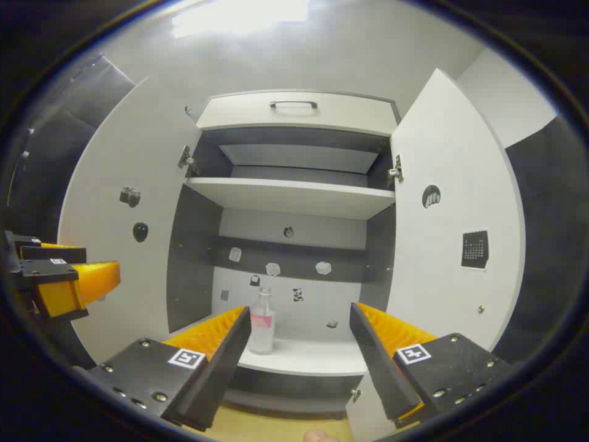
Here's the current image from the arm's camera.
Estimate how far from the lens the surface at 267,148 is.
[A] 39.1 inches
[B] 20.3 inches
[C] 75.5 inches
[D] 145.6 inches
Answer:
[B]
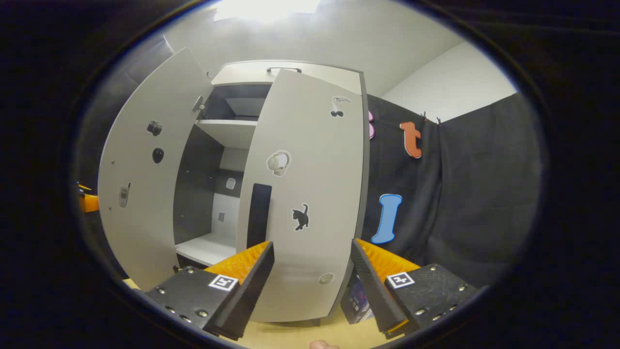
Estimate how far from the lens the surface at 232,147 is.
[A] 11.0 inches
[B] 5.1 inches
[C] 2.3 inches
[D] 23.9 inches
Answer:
[D]
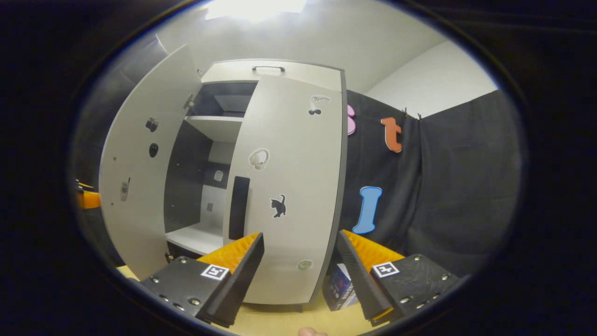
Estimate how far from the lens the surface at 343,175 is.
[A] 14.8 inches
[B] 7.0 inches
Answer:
[A]
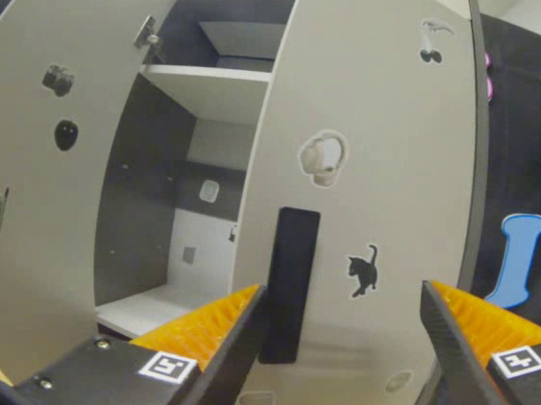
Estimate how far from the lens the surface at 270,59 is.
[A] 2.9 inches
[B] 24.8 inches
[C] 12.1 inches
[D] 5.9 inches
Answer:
[B]
